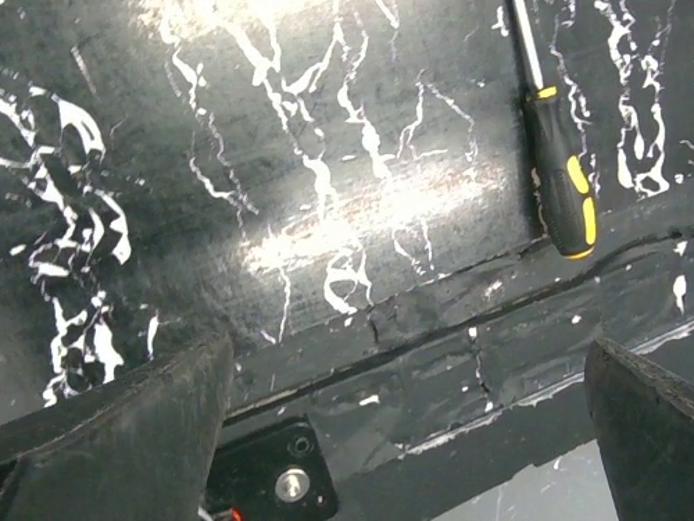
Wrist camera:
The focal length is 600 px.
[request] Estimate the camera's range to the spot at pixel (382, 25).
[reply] Approximately 12.5 inches.
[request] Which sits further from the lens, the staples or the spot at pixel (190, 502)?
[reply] I don't see the staples anywhere in the frame.
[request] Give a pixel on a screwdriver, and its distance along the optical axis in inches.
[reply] (561, 185), 13.3 inches
